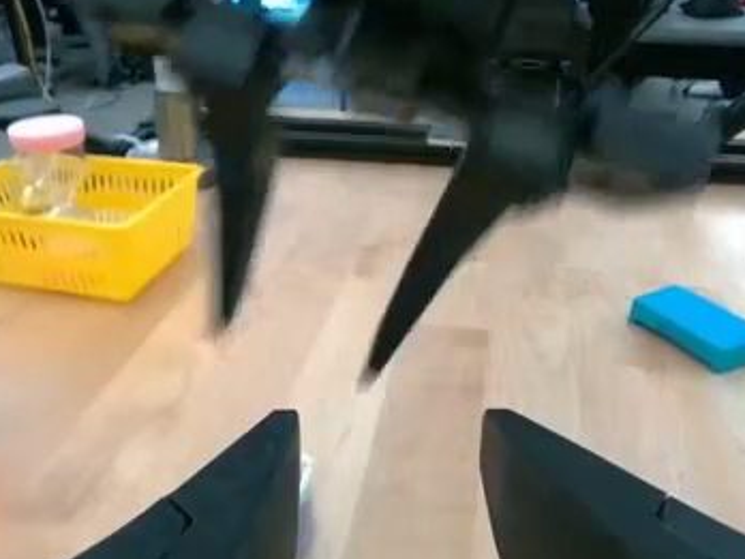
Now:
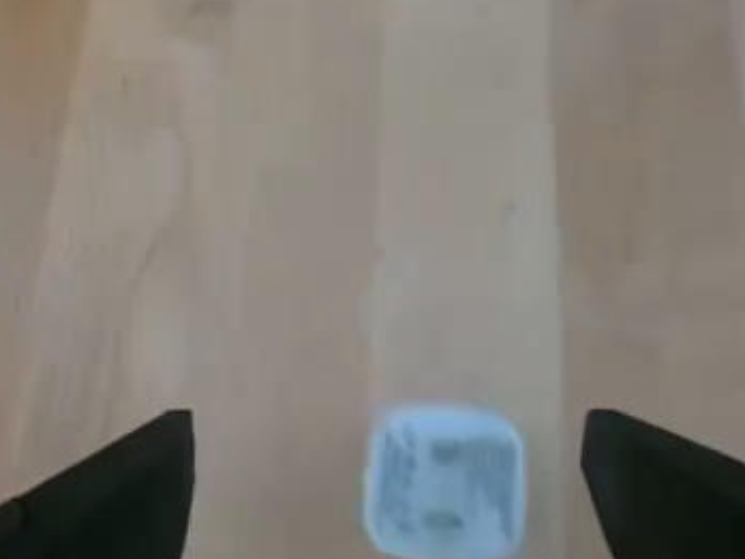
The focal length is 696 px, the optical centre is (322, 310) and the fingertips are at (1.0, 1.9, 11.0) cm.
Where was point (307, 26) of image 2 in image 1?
[269, 346]
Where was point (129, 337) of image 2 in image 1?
[122, 448]
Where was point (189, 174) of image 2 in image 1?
[184, 391]
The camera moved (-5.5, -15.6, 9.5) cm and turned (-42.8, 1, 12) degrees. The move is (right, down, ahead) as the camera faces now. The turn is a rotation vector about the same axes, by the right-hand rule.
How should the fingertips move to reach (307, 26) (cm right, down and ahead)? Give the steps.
Same point in image 1: (269, 346)
Lens distortion: small
With the camera's turn undone = (269, 346) rotated by (42.8, -1, -12) degrees = (182, -248)
Disparity in y = -248 - 26 = -274 px
Pixels from centre = -248 - 310 = -558 px
Depth = (focal length * move down - pixels from centre * move ahead) / disparity = (696 * (-15.6) - (-558) * 9.5) / (-274) = (-10857.6 - (-5301)) / (-274) = -5556.6 / (-274) = 20.3 cm
Right of the camera = (x - centre x) * depth / focal length = (307 - 322) * 20.3 / 696 = -0.4 cm
Down from the camera = (y - centre y) * depth / focal length = (26 - 310) * 20.3 / 696 = -8.3 cm
Offset = (right, down, depth) - fingertips = (-0.4, -8.3, 20.3) - (1.0, 1.9, 11.0) = (-1.4, -10.2, 9.3) cm
Between the fingers? no
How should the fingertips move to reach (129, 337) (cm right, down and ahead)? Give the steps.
Same point in image 1: (122, 448)
Lens distortion: small
With the camera's turn undone = (122, 448) rotated by (42.8, -1, -12) degrees = (59, -63)
Disparity in y = -63 - 337 = -400 px
Pixels from centre = -63 - 310 = -373 px
Depth = (focal length * move down - pixels from centre * move ahead) / disparity = (696 * (-15.6) - (-373) * 9.5) / (-400) = (-10857.6 - (-3543.5)) / (-400) = -7314.1 / (-400) = 18.3 cm
Right of the camera = (x - centre x) * depth / focal length = (129 - 322) * 18.3 / 696 = -5.1 cm
Down from the camera = (y - centre y) * depth / focal length = (337 - 310) * 18.3 / 696 = 0.7 cm
Offset = (right, down, depth) - fingertips = (-5.1, 0.7, 18.3) - (1.0, 1.9, 11.0) = (-6.1, -1.2, 7.3) cm
Between the fingers? no
